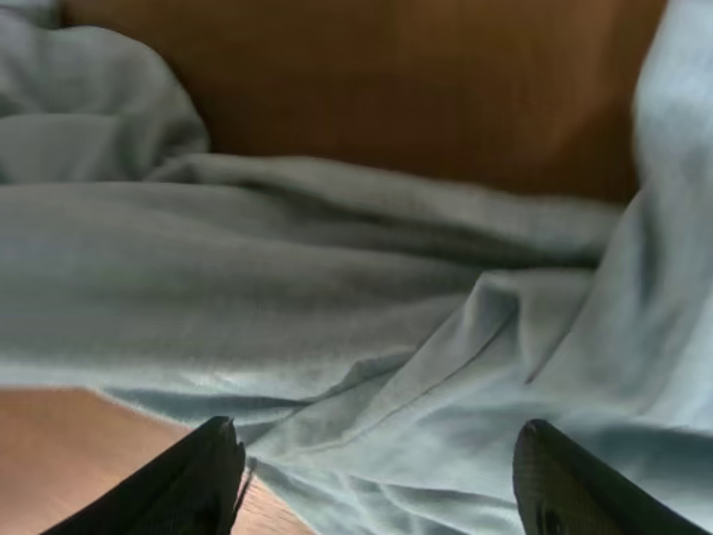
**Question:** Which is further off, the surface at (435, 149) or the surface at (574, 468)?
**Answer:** the surface at (435, 149)

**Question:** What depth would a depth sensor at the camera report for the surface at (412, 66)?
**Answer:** 16.1 cm

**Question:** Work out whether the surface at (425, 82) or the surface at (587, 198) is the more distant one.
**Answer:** the surface at (425, 82)

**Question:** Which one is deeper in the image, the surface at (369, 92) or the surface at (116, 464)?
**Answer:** the surface at (116, 464)

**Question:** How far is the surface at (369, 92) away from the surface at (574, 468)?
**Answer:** 14.1 cm

